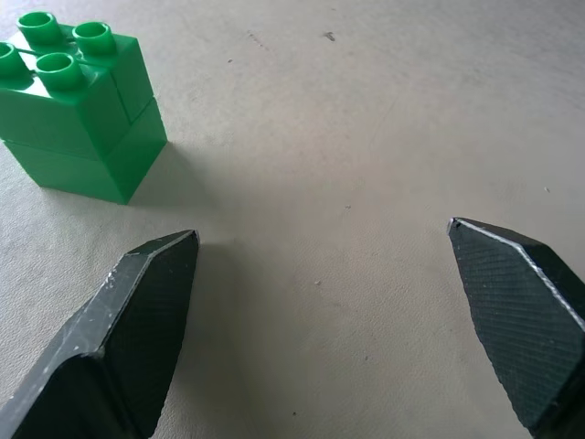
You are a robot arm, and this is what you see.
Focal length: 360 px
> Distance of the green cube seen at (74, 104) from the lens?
3.3 in
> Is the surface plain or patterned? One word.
Plain
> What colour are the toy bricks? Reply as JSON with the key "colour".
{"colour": "green"}
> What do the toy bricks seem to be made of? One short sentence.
They seem to be made of plastic.
